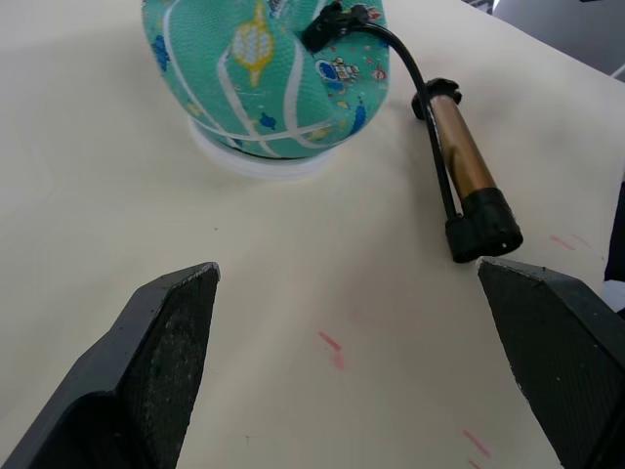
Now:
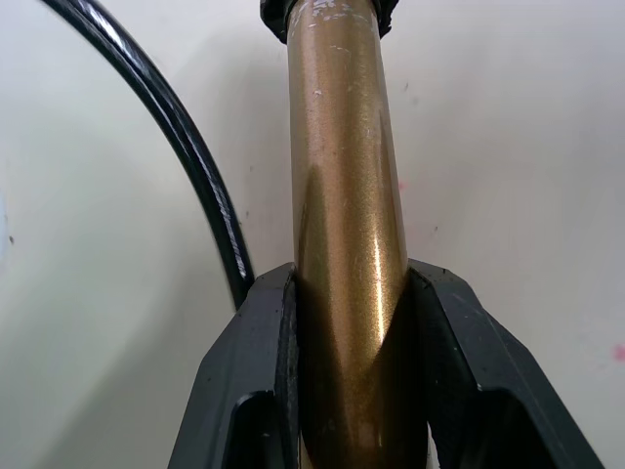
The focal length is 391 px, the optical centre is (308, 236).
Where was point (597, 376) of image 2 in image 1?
[540, 237]
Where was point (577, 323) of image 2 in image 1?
[534, 222]
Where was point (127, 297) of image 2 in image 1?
[371, 170]
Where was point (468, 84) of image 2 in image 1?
[496, 145]
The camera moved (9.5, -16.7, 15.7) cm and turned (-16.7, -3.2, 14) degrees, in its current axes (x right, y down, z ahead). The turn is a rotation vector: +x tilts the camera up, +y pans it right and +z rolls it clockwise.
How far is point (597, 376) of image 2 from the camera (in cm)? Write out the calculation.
Match in image 1: (540, 237)
Lens distortion: too large to triangulate
Depth by eye ≈ 11.0 cm
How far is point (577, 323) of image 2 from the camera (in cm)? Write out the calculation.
Match in image 1: (534, 222)
Lens distortion: too large to triangulate
Depth by eye ≈ 11.6 cm
